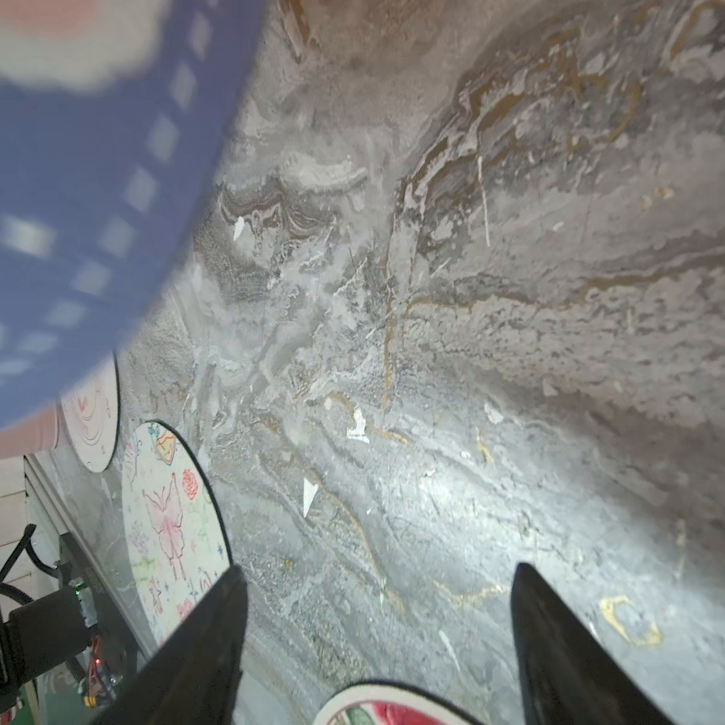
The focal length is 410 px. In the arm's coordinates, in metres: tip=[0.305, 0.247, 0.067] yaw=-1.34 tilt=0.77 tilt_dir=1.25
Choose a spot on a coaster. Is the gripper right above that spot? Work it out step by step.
Coaster: at (173, 530)
Where the gripper would land: (490, 506)
Error right in the picture ≈ -0.248 m
Error up in the picture ≈ -0.088 m
Picture right, in the arm's axes = (cos(yaw), sin(yaw)) = (cos(-1.34), sin(-1.34)) = (0.229, -0.973)
Picture up, in the arm's axes = (-sin(yaw), cos(yaw)) = (0.973, 0.229)
Move = error right × picture right + error up × picture up = -0.248 × (0.229, -0.973) + (-0.088) × (0.973, 0.229) = (-0.142, 0.221) m
Goal = tip + move = (0.305, 0.247) + (-0.142, 0.221) = (0.163, 0.468) m
Length of the move = √((-0.142)² + 0.221²) = 0.263 m
Lined up (within 0.02 m)? 0.263 ≥ 0.02, so no
